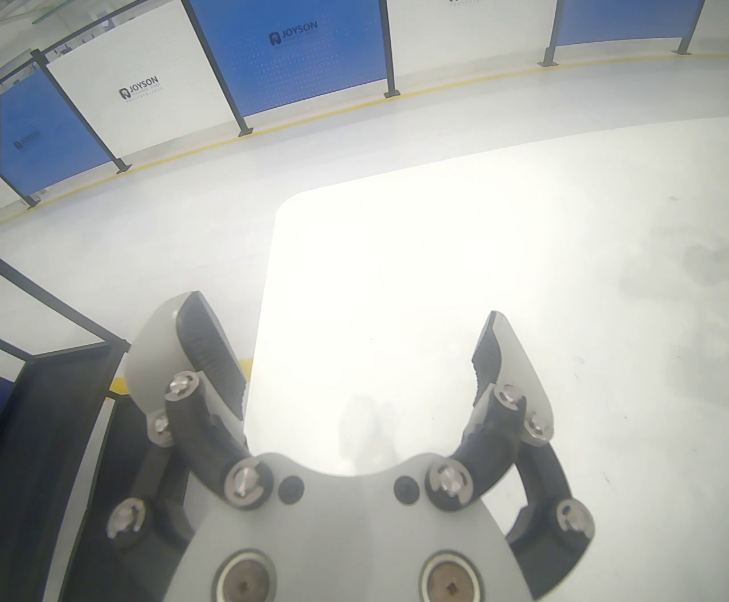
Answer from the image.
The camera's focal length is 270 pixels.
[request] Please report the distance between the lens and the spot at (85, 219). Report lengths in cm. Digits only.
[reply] 249.8
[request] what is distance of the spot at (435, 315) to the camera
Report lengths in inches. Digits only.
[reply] 11.2
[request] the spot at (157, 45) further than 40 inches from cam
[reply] yes
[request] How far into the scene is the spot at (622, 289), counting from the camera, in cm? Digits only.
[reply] 25.7
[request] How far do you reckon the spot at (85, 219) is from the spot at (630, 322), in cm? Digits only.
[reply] 374.5
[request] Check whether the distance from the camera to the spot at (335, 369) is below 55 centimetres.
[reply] yes
